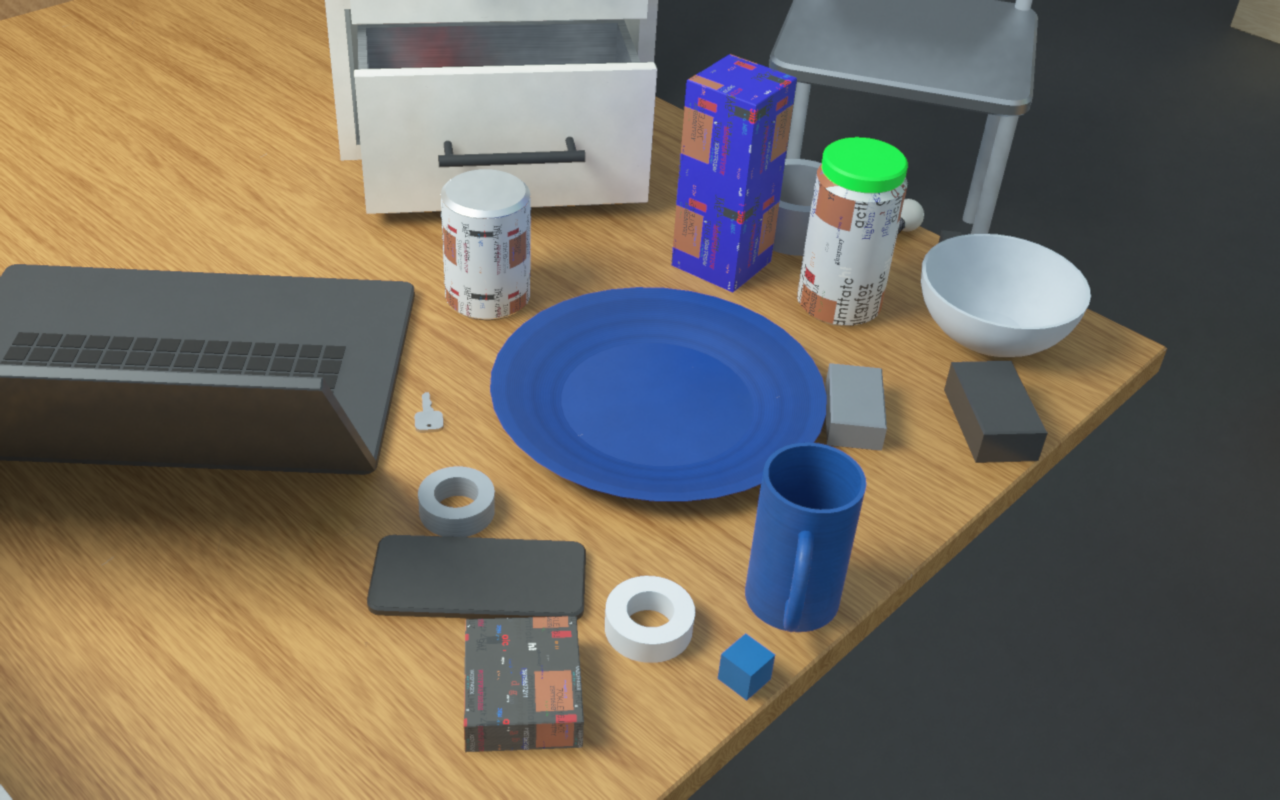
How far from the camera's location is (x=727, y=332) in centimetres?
113.6

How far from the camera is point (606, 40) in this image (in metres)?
1.333

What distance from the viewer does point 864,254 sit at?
111.9cm

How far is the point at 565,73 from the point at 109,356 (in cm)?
45.3

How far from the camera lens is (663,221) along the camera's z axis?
4.231 ft

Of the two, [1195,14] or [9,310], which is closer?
[9,310]

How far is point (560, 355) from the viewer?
3.624 ft

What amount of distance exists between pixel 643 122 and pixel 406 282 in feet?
0.864

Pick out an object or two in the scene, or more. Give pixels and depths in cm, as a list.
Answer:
- can [486,243]: 109.6 cm
- block [995,412]: 104.2 cm

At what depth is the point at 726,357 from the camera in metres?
1.120

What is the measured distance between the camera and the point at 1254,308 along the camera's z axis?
8.437 ft

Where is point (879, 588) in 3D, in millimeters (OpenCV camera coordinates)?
(168, 132, 936)

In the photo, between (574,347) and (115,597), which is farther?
(574,347)

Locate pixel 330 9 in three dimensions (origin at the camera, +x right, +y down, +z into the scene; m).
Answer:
(-0.288, -0.363, 1.243)

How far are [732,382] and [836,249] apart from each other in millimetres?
145

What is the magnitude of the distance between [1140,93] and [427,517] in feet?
9.250

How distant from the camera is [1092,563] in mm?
2019

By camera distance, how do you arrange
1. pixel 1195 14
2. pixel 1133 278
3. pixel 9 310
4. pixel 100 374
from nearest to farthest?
pixel 100 374, pixel 9 310, pixel 1133 278, pixel 1195 14
